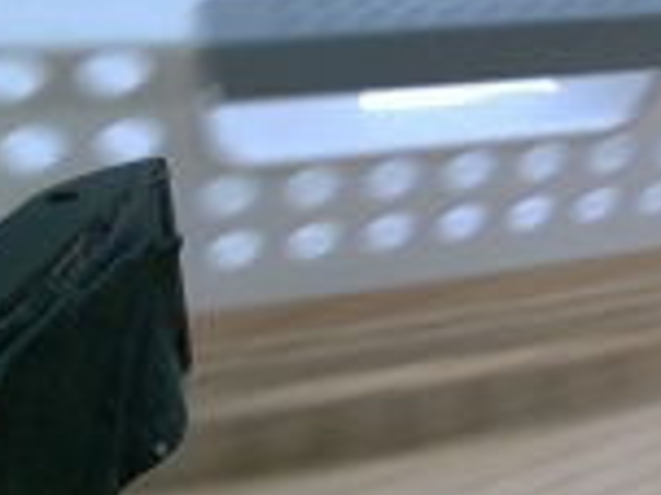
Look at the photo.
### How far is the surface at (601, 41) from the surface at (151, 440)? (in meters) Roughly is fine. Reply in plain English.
That's roughly 0.09 m.

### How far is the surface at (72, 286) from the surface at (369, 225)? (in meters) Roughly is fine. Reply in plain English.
That's roughly 0.11 m.

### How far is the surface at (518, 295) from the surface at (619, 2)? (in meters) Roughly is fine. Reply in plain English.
That's roughly 0.08 m.

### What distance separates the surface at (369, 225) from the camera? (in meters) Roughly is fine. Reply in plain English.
Roughly 0.19 m from the viewpoint.

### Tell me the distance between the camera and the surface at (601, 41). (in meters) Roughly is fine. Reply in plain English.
About 0.15 m from the camera.

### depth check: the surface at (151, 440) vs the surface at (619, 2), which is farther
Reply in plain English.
Probably the surface at (619, 2).

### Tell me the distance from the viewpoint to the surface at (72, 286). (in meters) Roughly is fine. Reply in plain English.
I'd say 0.08 m.

